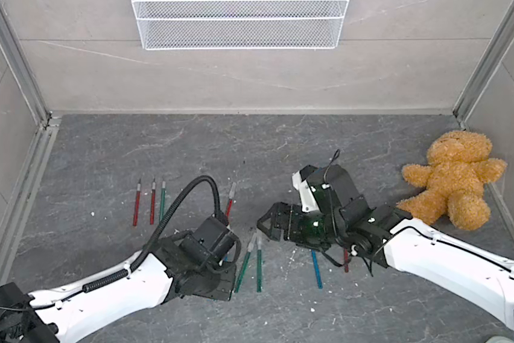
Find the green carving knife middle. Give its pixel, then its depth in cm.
(241, 273), 93.5 cm
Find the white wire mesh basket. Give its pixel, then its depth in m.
(172, 16), 0.896 m
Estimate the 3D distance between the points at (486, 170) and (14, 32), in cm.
114.0
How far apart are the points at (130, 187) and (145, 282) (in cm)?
54.7
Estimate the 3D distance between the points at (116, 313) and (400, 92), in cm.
98.5
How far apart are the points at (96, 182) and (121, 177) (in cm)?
6.1
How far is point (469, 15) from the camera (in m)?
1.047
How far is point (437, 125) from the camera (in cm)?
123.6
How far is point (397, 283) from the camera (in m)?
0.926
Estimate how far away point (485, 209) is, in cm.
87.8
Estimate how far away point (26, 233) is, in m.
1.001
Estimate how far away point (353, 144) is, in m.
1.171
